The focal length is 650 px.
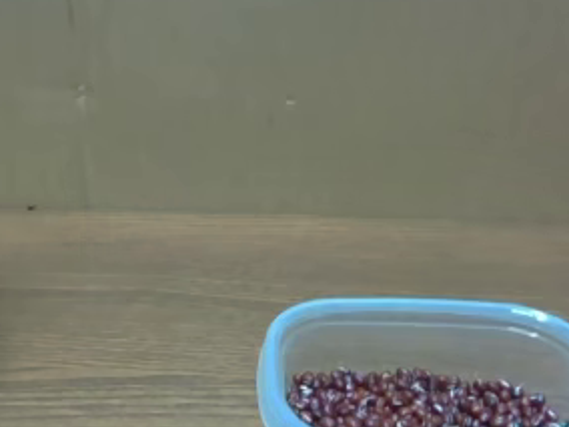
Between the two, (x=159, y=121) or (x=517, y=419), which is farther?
(x=159, y=121)

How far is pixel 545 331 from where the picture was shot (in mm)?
347

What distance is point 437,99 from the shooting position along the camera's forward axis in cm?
59.5

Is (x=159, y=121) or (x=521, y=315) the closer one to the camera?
(x=521, y=315)

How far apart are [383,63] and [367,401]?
339mm

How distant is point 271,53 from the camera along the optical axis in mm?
574

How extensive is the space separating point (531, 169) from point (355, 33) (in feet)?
0.665

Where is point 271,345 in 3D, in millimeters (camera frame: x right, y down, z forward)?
(-7, 63, 311)

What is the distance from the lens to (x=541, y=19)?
0.571 metres

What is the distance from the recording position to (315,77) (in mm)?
583

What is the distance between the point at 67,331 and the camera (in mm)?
434

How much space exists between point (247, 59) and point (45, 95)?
0.622ft

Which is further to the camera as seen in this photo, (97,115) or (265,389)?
(97,115)

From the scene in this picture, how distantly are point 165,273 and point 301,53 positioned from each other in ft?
0.735

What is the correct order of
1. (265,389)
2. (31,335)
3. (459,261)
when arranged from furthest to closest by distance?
(459,261) > (31,335) > (265,389)

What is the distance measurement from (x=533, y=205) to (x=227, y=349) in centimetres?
34.8

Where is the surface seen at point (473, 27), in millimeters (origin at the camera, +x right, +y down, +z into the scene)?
(153, -154, 571)

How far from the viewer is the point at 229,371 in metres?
0.407

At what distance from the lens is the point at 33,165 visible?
1.993 ft

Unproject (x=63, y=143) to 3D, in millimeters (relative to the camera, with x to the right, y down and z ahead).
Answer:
(-212, -67, 600)

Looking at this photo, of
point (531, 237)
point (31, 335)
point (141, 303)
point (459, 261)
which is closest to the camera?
point (31, 335)

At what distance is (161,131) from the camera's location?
599mm

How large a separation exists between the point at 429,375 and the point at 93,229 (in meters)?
0.348
